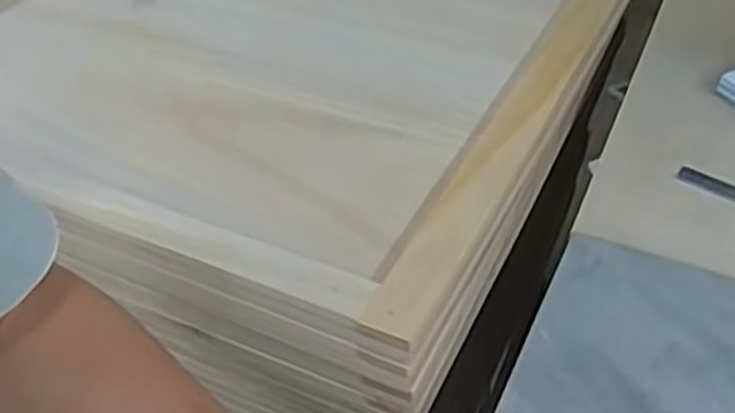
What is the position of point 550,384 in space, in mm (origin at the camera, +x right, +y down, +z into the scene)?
(87, 85, 403)

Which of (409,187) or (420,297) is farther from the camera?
(409,187)

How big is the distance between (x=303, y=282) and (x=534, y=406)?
12.2 centimetres

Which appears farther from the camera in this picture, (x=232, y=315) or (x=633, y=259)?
(x=633, y=259)

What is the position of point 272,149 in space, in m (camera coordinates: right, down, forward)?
(-0.057, -0.034, 0.489)

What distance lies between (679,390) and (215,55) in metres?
0.370

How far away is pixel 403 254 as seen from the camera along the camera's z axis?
1.353 ft

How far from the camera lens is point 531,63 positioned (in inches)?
21.16

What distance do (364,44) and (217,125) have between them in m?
0.137

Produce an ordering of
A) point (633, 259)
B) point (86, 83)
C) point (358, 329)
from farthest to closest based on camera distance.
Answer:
point (86, 83) > point (633, 259) > point (358, 329)

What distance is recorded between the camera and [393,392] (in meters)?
0.393

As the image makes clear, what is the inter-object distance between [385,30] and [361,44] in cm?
2.6

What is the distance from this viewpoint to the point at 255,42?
0.597 metres

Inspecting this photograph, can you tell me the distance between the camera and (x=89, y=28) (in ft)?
2.003

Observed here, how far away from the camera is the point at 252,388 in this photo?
451mm

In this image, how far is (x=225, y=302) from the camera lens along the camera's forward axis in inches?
16.26

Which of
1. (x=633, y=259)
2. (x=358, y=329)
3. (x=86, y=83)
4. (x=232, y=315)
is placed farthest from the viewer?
(x=86, y=83)

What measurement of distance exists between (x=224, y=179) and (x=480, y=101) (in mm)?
166

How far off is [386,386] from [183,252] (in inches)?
4.71

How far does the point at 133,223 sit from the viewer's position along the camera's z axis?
42.5 centimetres

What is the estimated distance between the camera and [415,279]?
1.300 ft

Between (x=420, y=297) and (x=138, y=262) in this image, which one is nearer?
(x=420, y=297)

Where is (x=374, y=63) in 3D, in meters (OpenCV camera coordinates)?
(0.004, -0.098, 0.565)
